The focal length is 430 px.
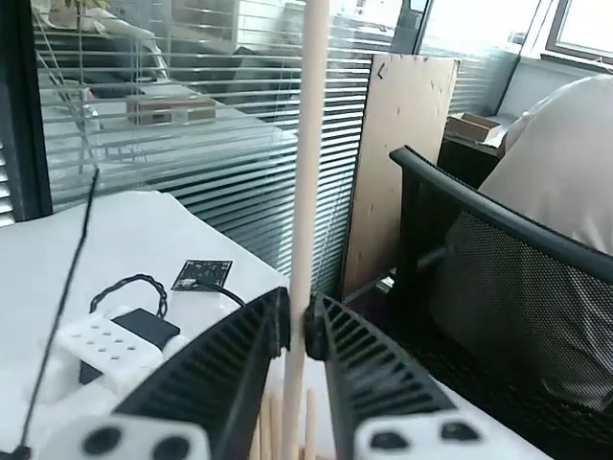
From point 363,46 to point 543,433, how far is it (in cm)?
83.2

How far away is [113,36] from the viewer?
24.14 inches

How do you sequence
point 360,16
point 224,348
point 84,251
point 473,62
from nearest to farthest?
1. point 224,348
2. point 84,251
3. point 360,16
4. point 473,62

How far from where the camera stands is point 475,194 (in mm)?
504

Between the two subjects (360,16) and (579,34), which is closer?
(360,16)

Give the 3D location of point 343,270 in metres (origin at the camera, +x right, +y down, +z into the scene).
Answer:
(0.075, 0.114, 1.214)

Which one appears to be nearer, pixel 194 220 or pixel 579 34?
pixel 194 220

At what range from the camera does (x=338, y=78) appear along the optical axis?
979 millimetres

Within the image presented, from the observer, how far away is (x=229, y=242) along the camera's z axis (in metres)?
0.637

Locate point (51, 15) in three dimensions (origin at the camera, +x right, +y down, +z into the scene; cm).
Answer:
(-33.6, -27.2, 54.5)

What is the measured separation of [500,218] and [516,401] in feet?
0.972

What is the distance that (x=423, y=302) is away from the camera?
69.1 centimetres

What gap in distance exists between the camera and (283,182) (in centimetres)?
100.3

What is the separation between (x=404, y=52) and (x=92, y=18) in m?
0.764

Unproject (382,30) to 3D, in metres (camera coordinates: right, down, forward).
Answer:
(0.155, -0.470, 1.018)

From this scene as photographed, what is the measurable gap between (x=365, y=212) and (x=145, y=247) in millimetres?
697

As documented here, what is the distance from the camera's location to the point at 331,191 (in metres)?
1.135

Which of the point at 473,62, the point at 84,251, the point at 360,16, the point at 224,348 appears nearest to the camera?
the point at 224,348

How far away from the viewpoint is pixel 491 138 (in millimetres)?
1410

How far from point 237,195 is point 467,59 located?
3.046 feet

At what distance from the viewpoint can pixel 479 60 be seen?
144.5 centimetres

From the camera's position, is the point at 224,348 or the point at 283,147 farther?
the point at 283,147

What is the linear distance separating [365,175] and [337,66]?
28.0 cm
